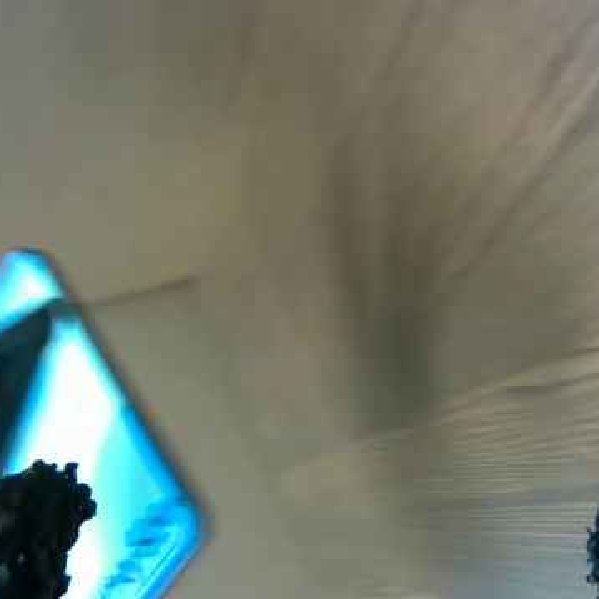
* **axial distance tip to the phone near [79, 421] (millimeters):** 97
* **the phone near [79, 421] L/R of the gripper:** left
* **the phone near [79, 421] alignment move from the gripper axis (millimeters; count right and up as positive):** -103, -60
